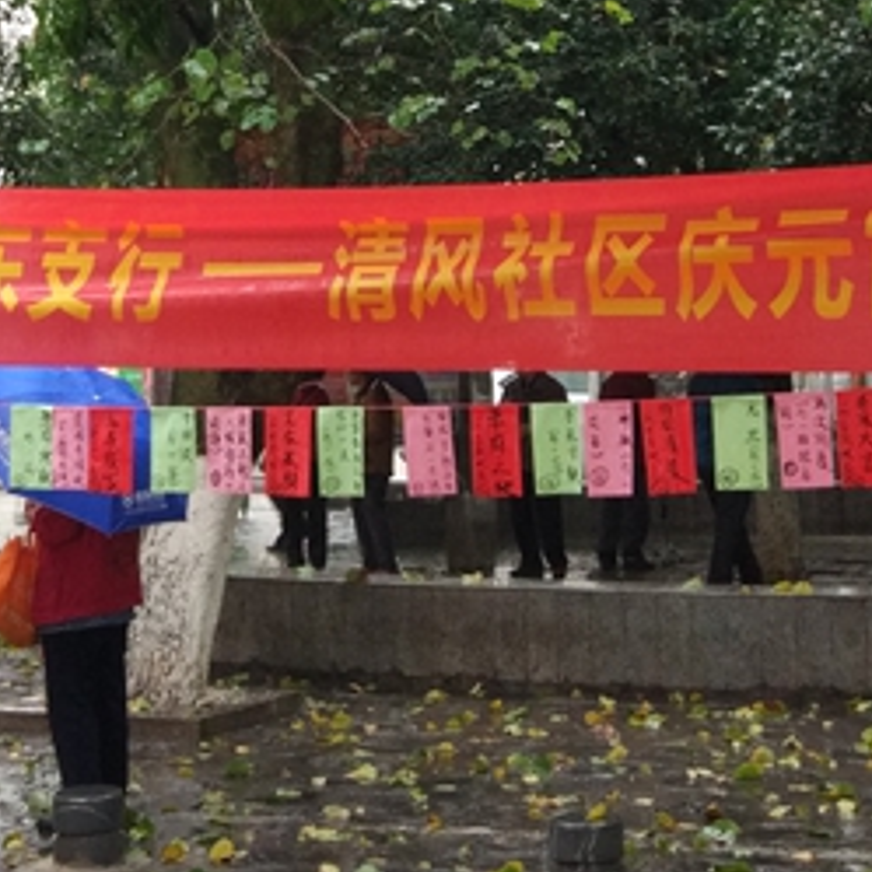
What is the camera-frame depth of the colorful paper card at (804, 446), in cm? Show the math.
Edges: (803, 390), (806, 490)
Real size across the view ≈ 28.4 cm
Apparent size = √((806 - 803)² + (490 - 390)²) = 100 px
Focal length ≈ 1700 px
Depth = focal length × real size / apparent size = 1700 × 28.4 / 100 = 482.8 cm
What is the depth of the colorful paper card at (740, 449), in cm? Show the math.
Edges: (739, 395), (743, 492)
Real size across the view ≈ 27.5 cm
Apparent size = √((743 - 739)² + (492 - 395)²) = 97 px
Depth = focal length × real size / apparent size = 1700 × 27.5 / 97 = 482.0 cm
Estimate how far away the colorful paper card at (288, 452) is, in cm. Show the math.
Edges: (290, 404), (287, 498)
Real size across the view ≈ 28.0 cm
Apparent size = √((290 - 287)² + (498 - 404)²) = 94 px
Depth = focal length × real size / apparent size = 1700 × 28.0 / 94 = 506.4 cm
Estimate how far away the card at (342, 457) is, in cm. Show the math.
Edges: (339, 405), (339, 499)
Real size across the view ≈ 28.2 cm
Apparent size = 499 - 405 = 94 px
Depth = focal length × real size / apparent size = 1700 × 28.2 / 94 = 510.0 cm
